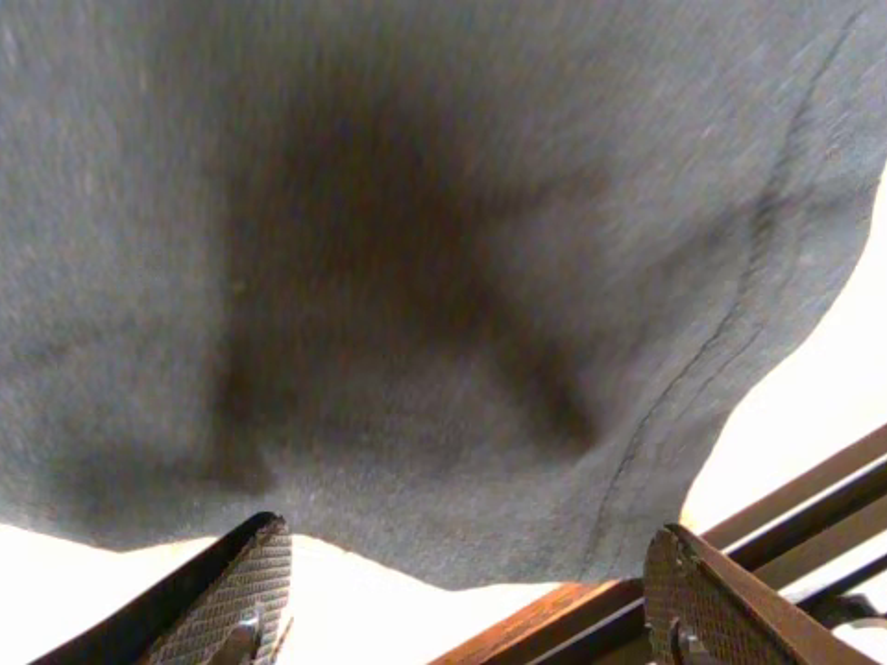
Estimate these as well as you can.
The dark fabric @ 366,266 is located 1.8 inches from the end effector's fingertips.
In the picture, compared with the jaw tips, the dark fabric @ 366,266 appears higher.
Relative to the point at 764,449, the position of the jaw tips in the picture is lower.
